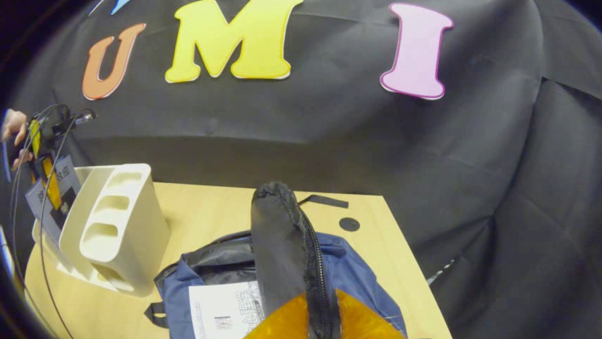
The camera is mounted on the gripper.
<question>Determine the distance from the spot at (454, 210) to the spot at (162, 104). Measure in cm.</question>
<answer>Close to 105.2 centimetres.</answer>
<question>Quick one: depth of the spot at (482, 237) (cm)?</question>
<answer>Roughly 68.1 centimetres.</answer>
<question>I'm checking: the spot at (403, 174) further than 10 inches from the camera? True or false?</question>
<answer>true</answer>
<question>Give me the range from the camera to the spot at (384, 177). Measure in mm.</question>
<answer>Roughly 683 millimetres.</answer>
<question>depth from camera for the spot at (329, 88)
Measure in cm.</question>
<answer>About 55.9 centimetres from the camera.</answer>
